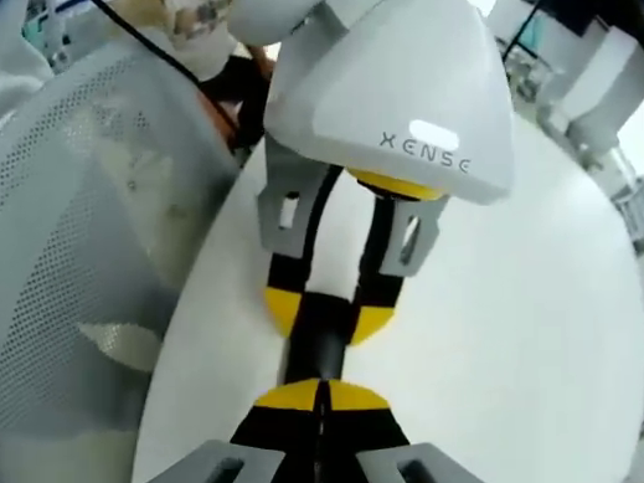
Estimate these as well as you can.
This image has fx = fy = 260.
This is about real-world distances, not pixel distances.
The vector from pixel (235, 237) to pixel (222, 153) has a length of 8.7 cm.
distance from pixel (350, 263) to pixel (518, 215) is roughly 26.2 cm
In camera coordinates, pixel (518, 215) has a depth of 28.5 cm.
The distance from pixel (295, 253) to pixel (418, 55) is 11.0 cm.
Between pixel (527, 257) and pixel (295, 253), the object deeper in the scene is pixel (527, 257).
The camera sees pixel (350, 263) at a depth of 21.1 cm.
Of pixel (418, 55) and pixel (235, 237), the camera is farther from pixel (235, 237).
